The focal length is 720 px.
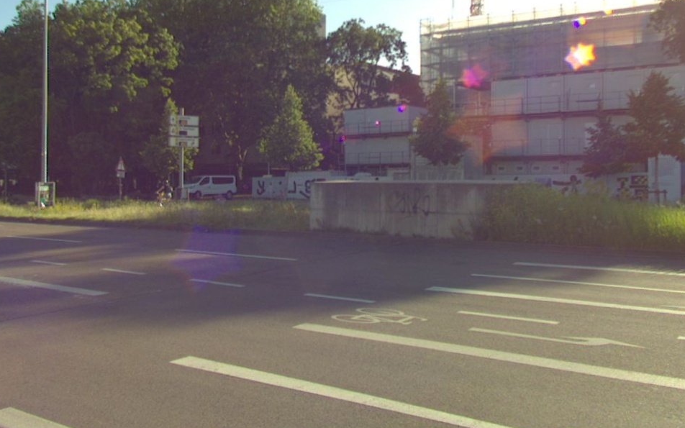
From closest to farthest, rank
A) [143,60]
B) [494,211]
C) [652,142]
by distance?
1. [494,211]
2. [652,142]
3. [143,60]

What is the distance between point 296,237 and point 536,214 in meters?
4.96

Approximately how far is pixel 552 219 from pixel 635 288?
465 cm

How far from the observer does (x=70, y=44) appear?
186 feet

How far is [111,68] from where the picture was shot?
58.8 metres

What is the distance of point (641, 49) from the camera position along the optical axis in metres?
82.8

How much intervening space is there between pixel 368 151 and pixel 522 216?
2240 inches

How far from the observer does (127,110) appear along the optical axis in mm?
70860

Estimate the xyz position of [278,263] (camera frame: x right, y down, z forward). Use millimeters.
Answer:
(-1015, 742, 11128)

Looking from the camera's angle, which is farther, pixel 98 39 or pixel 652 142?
pixel 98 39

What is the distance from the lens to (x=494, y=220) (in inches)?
561

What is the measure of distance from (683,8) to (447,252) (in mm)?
55426

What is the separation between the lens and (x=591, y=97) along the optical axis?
48890 millimetres

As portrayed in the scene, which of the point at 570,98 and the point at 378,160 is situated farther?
the point at 378,160

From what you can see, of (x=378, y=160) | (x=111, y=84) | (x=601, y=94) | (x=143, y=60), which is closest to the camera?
(x=601, y=94)

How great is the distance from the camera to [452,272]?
1017 cm

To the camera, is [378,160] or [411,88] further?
[411,88]

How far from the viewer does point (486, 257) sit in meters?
11.7

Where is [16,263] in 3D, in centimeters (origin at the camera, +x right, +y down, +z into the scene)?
(-524, 79, 1115)

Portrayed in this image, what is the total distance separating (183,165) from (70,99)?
66.1 feet

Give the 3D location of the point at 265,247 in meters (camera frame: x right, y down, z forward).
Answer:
(-1.48, 0.60, 13.53)

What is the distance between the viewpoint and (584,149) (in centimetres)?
4924

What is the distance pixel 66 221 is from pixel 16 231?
2.89 m
